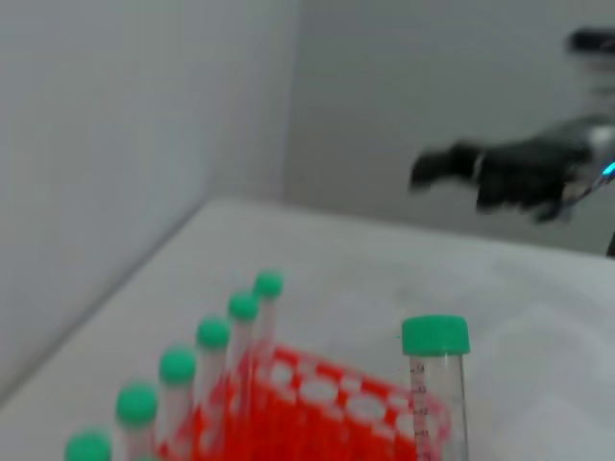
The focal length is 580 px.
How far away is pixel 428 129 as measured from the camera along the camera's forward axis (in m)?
1.009

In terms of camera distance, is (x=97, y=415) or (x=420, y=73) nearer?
(x=97, y=415)

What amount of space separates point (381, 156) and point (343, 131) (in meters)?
0.080

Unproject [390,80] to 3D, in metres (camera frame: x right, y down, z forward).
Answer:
(0.151, -0.258, 0.990)

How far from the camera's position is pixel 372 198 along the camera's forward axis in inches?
42.42

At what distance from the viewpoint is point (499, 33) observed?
0.927m

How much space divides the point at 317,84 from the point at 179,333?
613 millimetres

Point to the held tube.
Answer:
(438, 399)

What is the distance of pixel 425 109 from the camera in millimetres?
997

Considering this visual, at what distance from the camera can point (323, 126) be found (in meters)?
1.045

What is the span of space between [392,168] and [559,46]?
0.322 metres

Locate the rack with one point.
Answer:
[317,413]

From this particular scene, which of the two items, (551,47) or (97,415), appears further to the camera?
(551,47)

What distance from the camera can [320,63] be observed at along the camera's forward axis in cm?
100.4

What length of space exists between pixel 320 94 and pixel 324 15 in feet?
0.419

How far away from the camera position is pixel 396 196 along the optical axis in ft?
3.496

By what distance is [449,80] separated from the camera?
0.970 m

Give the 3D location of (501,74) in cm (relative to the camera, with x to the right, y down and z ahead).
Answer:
(32.2, -25.6, 95.0)

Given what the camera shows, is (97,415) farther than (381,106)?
No
